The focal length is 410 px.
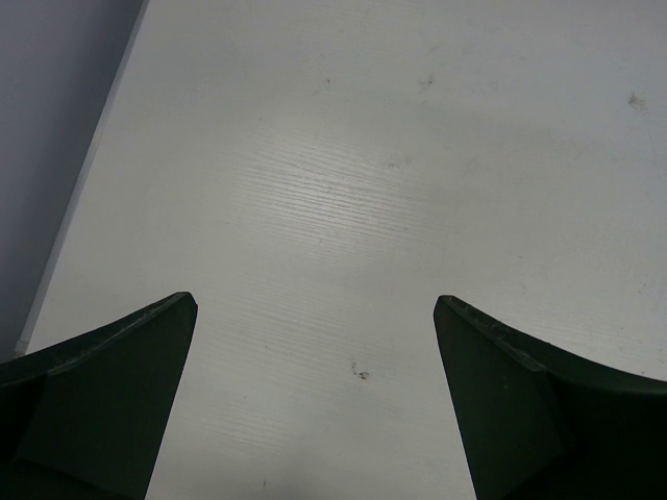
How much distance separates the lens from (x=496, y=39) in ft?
1.25

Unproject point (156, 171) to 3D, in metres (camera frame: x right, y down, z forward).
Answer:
(-0.155, -0.077, 0.364)

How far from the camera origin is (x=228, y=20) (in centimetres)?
38.7

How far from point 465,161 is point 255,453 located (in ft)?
1.00

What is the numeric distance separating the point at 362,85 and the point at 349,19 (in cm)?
7.1

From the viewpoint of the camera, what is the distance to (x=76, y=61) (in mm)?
384

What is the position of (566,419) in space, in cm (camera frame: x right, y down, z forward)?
(4.0, 2.8, 6.8)

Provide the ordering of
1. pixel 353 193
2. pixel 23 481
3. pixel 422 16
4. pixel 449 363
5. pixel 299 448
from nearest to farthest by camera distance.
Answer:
pixel 23 481 < pixel 449 363 < pixel 299 448 < pixel 353 193 < pixel 422 16

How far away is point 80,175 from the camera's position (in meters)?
0.37

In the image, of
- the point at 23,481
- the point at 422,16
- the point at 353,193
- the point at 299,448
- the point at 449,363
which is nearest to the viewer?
the point at 23,481

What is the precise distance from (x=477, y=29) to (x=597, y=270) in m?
0.25

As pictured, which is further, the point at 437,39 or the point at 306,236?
the point at 437,39

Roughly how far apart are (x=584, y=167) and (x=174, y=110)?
375 millimetres

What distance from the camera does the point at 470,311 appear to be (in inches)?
4.76

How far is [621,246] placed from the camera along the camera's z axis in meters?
0.35

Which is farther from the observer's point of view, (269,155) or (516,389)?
(269,155)

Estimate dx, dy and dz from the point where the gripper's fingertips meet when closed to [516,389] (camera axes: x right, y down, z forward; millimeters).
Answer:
(46, 11, -63)

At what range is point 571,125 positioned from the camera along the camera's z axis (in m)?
0.37

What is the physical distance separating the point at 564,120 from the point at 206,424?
410 millimetres

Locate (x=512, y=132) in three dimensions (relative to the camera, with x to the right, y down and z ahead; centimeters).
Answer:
(16.6, -11.2, 36.6)

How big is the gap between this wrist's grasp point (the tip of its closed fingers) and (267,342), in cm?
20.3

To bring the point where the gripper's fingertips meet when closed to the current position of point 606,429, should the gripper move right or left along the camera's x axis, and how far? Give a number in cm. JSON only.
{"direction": "right", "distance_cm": 4.6}

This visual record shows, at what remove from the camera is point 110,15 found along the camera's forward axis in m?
0.40

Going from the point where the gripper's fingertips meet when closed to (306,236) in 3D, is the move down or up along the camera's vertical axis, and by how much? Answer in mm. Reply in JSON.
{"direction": "up", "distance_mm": 34}

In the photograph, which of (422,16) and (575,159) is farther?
(422,16)

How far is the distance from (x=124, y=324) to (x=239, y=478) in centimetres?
26.8

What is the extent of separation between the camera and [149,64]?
0.38 metres
